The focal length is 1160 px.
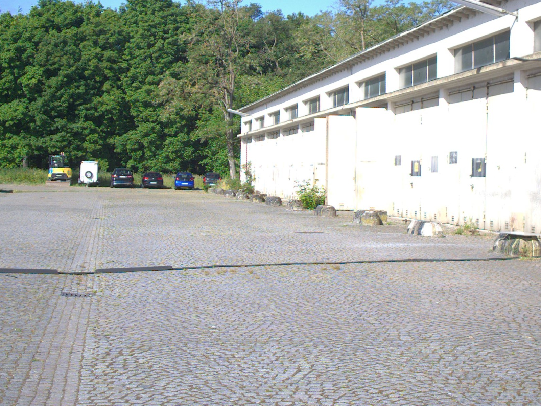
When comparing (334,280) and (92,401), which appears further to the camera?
(334,280)

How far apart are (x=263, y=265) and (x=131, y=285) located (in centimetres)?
323

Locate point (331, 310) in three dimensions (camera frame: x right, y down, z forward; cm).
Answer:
(68, 119, 1294)

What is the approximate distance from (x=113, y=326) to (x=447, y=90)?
22213 millimetres

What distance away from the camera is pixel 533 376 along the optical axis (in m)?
8.73

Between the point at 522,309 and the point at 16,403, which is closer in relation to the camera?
the point at 16,403

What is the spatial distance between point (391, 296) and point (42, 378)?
637 cm

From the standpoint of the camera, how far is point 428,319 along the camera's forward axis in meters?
12.1

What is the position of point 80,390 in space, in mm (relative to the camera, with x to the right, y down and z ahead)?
(-1364, 1342, 8322)

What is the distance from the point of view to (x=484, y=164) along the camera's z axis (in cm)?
2970

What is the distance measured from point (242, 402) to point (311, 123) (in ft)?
158

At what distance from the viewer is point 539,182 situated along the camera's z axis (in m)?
25.8

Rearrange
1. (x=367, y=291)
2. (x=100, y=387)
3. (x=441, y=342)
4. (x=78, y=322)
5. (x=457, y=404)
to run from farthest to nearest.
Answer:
(x=367, y=291) > (x=78, y=322) > (x=441, y=342) > (x=100, y=387) > (x=457, y=404)

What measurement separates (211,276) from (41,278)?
97.3 inches

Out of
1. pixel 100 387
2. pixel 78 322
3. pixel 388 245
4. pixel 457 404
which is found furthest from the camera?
pixel 388 245

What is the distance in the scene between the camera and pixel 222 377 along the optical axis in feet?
28.9

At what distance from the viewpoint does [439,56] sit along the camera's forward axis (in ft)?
110

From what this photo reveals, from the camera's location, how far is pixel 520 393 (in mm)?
8112

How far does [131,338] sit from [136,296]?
3.92m

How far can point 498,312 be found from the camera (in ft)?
41.2

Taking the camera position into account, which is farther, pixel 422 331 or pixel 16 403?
pixel 422 331

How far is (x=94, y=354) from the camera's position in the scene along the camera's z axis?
391 inches

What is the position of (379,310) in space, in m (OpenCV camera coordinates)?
(1.20, 1.18, 12.82)
